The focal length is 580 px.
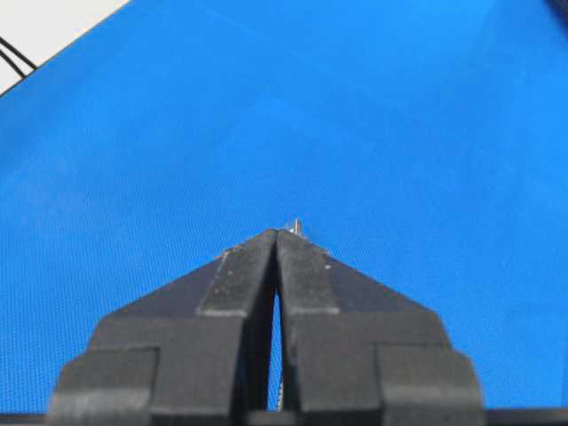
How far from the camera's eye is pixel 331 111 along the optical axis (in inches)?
13.73

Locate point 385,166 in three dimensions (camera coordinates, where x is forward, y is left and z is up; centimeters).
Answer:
(32.9, -6.0, 3.1)

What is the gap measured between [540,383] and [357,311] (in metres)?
0.204

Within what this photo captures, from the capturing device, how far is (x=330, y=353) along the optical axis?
0.082 m

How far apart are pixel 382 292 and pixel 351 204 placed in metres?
0.201

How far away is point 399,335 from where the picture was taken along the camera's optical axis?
86 millimetres

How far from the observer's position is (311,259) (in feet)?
0.406

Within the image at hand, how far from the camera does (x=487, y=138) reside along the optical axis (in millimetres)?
367

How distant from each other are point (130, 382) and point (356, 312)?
36 millimetres

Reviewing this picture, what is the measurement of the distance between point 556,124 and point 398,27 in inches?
5.23

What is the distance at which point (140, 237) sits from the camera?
0.263 metres

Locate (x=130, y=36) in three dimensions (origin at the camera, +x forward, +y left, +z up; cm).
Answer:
(35.1, 9.1, 11.2)

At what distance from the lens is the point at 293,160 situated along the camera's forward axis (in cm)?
31.5

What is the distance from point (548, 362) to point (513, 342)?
0.018 meters

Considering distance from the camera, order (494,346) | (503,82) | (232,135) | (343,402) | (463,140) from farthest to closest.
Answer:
1. (503,82)
2. (463,140)
3. (232,135)
4. (494,346)
5. (343,402)

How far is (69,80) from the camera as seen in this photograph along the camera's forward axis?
1.035 feet

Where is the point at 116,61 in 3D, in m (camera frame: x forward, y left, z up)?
(0.334, 0.095, 0.092)

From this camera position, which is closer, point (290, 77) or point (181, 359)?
point (181, 359)

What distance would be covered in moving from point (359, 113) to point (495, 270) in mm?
125

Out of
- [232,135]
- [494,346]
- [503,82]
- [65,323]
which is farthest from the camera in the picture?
[503,82]

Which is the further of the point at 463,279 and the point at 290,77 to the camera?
the point at 290,77

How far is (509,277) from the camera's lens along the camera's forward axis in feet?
0.973

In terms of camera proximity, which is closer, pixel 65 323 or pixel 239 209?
pixel 65 323
